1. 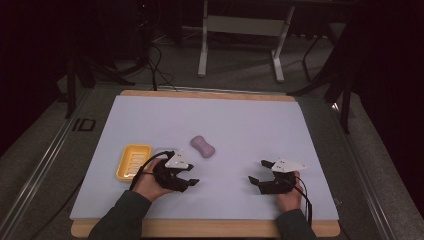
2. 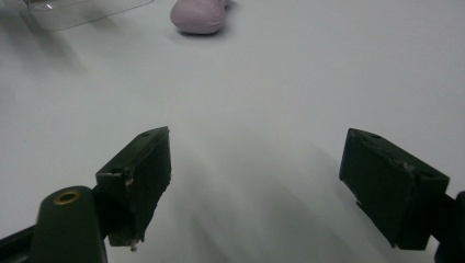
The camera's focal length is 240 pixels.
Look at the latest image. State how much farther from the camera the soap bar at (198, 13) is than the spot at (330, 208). About 8.7cm
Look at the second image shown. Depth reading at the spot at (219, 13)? About 21.6cm
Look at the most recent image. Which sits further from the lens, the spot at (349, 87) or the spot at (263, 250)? The spot at (349, 87)
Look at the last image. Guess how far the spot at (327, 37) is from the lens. About 22.8cm
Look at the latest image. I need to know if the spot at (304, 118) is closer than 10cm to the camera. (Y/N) N
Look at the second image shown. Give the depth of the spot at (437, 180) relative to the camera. About 6.2cm
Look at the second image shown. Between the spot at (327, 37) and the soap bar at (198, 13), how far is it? About 12.4cm
